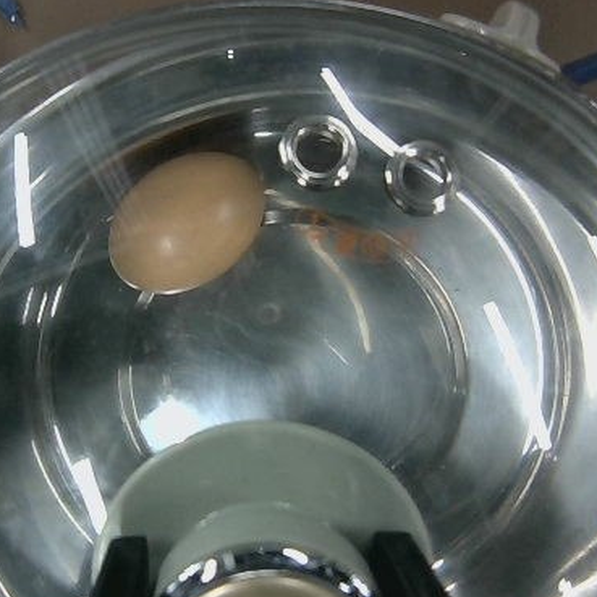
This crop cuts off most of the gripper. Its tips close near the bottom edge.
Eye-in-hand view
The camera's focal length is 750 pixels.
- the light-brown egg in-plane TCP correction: Left by 0.7 inches; up by 3.0 inches.
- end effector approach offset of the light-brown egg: 3.9 inches.
